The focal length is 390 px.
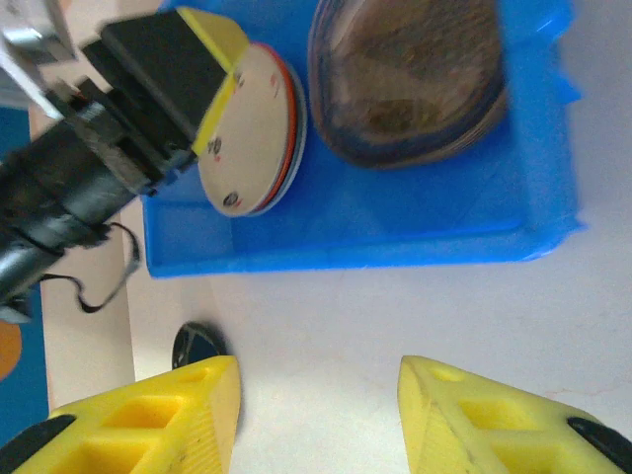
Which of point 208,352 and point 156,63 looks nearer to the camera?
point 156,63

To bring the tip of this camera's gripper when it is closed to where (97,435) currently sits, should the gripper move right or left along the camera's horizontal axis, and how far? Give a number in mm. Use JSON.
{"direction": "left", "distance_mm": 35}

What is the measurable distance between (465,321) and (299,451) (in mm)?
228

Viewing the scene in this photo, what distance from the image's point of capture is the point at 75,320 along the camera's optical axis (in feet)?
2.266

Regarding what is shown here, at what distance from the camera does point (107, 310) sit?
28.62 inches

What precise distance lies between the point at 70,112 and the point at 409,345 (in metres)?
0.248

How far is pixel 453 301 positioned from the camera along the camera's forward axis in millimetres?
254

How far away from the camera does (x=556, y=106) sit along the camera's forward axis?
12.8cm

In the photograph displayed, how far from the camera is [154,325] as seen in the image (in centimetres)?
63.0

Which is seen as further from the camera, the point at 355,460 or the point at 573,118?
the point at 355,460

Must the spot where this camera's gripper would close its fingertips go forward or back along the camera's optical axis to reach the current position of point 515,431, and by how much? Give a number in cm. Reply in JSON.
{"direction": "back", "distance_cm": 3.4}

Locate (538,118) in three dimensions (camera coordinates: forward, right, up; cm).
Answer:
(12.8, 7.5, 4.0)

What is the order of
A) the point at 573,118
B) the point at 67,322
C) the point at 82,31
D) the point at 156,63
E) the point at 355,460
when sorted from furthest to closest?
the point at 67,322
the point at 82,31
the point at 355,460
the point at 573,118
the point at 156,63

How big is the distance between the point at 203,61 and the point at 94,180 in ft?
0.271

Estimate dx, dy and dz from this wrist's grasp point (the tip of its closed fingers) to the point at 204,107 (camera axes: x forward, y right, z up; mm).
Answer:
(86, -52, 94)

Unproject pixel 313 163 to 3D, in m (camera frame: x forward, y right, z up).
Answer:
(0.338, -0.001, 0.064)

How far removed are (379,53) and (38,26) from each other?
196 mm

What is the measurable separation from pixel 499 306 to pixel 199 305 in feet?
1.264

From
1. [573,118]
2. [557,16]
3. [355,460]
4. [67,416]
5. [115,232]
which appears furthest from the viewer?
[115,232]

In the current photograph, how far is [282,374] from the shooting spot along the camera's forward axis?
1.275 feet

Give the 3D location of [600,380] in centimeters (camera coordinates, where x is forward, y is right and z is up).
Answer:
(19.8, 14.7, -7.4)

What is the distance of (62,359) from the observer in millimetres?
671

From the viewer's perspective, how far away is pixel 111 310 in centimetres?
73.1

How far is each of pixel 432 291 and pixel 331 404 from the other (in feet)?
0.486

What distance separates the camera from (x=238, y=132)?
1.250 ft

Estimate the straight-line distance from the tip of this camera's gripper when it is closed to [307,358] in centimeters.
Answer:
27.8

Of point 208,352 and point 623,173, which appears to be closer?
point 623,173
